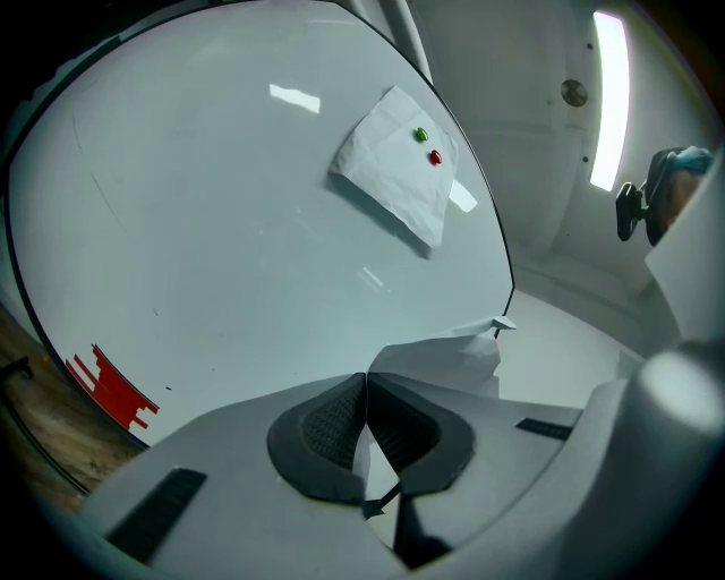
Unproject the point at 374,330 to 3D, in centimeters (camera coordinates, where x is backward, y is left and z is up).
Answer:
(-23.0, -1.4, -5.7)

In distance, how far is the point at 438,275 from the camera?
0.293m

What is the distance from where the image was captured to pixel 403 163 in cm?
22.9

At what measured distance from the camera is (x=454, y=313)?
33.1 cm

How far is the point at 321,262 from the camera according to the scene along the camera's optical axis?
0.186 m

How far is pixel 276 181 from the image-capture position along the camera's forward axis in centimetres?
15.0

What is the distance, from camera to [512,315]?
4.241 feet

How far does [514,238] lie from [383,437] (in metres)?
2.732

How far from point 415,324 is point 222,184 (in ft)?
1.022

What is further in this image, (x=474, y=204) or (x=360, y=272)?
(x=474, y=204)

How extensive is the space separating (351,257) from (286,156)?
13.9 centimetres

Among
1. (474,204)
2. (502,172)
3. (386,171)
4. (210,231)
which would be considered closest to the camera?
(210,231)

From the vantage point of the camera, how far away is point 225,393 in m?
0.137

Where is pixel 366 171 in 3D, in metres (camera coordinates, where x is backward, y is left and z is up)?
(-0.195, -0.003, 0.151)

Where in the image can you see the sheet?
(448,360)

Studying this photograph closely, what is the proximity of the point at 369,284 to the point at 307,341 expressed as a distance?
10.4 centimetres

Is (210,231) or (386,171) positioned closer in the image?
(210,231)

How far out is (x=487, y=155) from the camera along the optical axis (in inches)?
49.12
